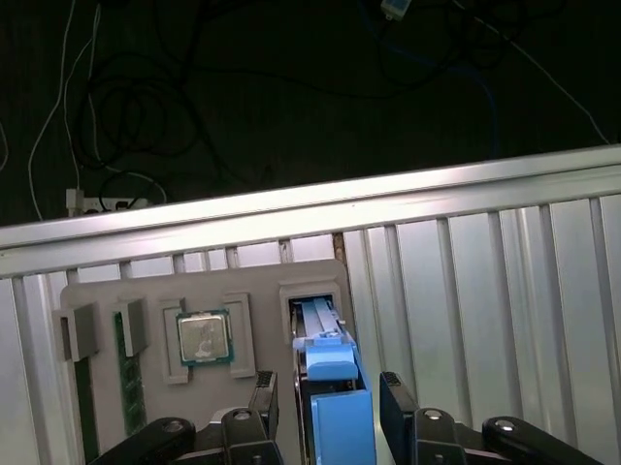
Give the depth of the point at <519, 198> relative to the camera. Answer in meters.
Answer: Approximately 0.29 m.
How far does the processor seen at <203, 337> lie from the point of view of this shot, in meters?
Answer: Approximately 0.26 m.
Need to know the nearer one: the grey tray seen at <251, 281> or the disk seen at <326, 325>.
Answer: The disk.
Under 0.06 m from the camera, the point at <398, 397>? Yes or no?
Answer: No.
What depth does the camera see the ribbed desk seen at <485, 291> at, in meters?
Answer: Approximately 0.29 m.
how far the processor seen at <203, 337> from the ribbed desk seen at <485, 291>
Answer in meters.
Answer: Approximately 0.21 m.
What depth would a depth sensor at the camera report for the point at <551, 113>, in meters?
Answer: Approximately 1.13 m.
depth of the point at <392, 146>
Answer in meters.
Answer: Approximately 1.12 m.
